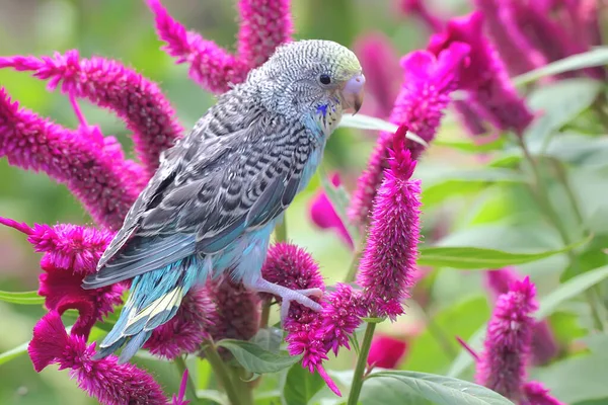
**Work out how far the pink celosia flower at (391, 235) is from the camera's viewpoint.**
0.453 m

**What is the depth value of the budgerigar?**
0.517 m

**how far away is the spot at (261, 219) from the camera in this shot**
0.521 m

